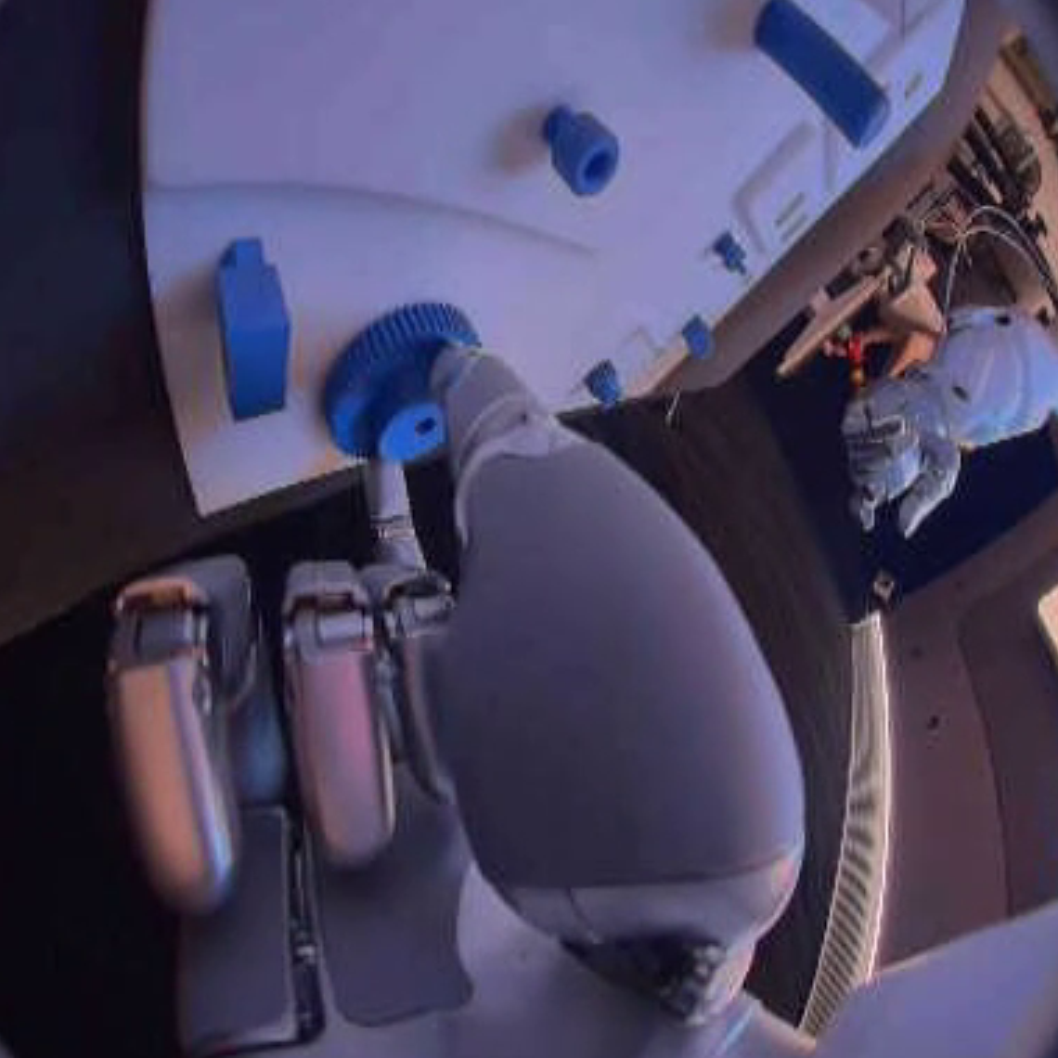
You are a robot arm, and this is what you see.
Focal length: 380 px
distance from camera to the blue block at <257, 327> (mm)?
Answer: It's about 54 mm away.
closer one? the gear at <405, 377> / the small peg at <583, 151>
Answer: The small peg is closest.
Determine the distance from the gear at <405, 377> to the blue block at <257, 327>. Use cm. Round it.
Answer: Around 6 cm, point to point.
